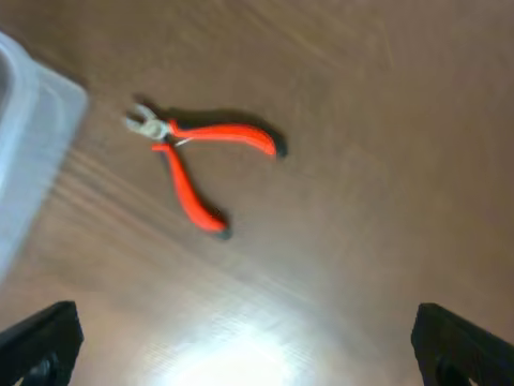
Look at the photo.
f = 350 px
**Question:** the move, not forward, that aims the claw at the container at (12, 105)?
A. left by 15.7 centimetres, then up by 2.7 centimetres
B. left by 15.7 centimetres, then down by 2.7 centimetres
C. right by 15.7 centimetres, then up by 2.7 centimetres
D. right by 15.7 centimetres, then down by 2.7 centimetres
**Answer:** A

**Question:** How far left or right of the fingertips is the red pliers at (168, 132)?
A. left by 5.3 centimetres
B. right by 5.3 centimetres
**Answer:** A

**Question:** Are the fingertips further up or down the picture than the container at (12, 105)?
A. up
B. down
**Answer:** B

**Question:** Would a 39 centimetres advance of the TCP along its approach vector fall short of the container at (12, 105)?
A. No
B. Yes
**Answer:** A

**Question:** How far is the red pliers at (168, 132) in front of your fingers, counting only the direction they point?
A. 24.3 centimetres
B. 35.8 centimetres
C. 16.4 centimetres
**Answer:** C

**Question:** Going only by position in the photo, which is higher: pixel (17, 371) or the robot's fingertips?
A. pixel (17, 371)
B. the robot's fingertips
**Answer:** B

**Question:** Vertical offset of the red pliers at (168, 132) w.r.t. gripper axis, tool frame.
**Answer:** up by 0.8 centimetres

